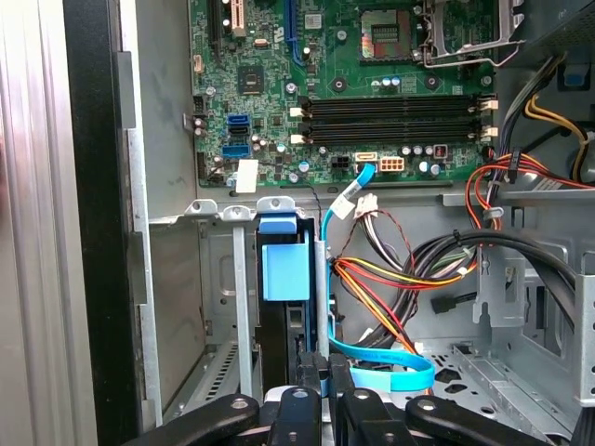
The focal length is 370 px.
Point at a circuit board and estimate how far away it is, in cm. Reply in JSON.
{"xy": [341, 50], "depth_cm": 29.5}
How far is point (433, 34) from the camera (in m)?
0.29
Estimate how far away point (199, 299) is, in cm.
31.4
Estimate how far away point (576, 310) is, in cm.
16.5
